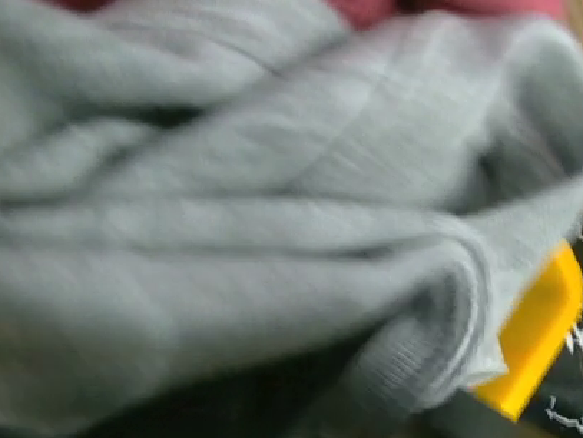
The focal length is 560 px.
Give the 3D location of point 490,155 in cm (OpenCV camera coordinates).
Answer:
(3.5, -1.1, 9.6)

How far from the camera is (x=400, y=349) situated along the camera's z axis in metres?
0.084

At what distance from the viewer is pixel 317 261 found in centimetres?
8.3

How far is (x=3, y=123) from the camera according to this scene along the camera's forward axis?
0.082 metres

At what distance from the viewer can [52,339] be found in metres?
0.078

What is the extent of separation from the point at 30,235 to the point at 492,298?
0.070m

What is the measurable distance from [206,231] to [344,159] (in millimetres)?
23

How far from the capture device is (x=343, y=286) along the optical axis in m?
0.082

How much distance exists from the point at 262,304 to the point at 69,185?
33 mm

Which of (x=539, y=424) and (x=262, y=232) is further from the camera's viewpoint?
(x=539, y=424)

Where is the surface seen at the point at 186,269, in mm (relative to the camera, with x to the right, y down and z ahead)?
(-15, 7, 80)

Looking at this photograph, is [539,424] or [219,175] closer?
[219,175]

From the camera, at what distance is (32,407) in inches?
3.34

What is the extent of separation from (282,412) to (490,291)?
0.042 metres

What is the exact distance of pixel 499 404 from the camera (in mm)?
204

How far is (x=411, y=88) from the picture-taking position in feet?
0.283

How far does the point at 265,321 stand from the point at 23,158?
1.62 inches

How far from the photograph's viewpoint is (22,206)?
0.082 meters

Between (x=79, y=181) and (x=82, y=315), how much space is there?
0.065 feet

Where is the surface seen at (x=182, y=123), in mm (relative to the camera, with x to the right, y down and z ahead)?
(-16, -14, 84)

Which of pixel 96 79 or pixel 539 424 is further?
pixel 539 424
